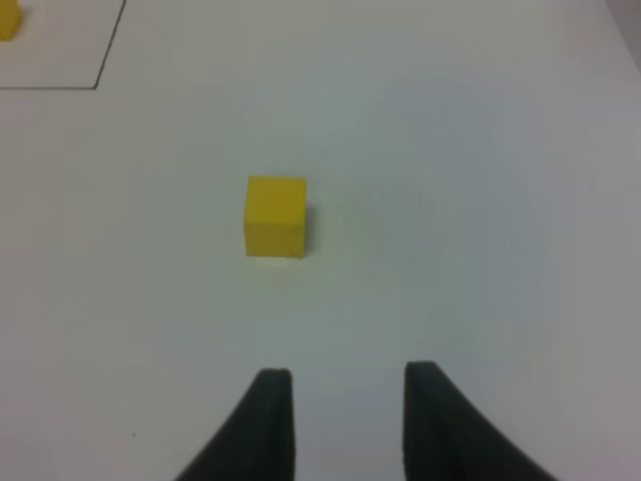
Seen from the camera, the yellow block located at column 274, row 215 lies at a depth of 39cm.
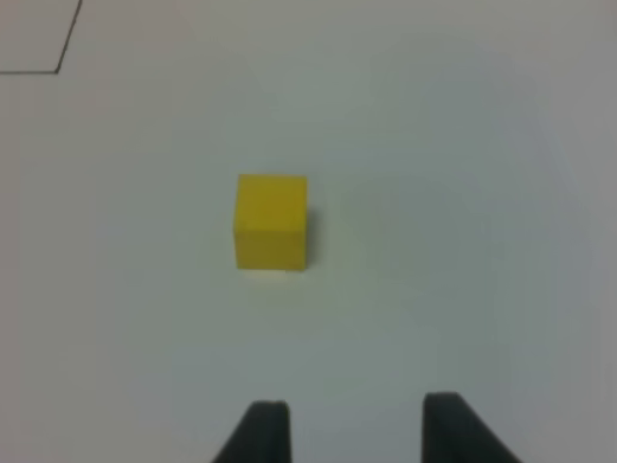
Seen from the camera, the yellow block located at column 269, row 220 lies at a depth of 39cm.
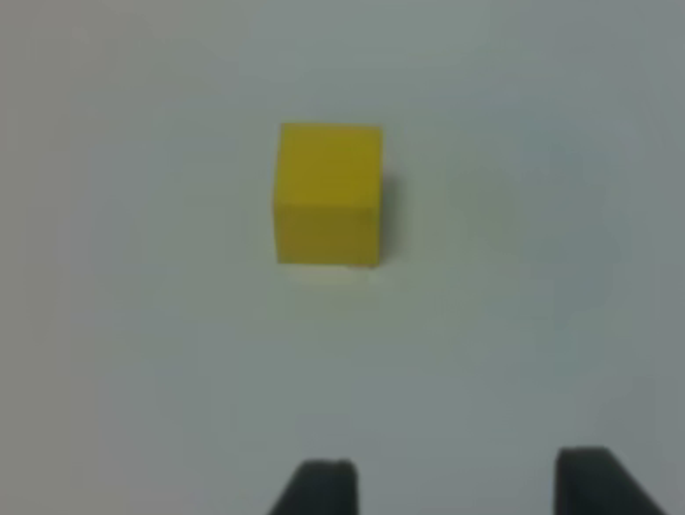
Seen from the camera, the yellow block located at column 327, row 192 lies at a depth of 39cm.
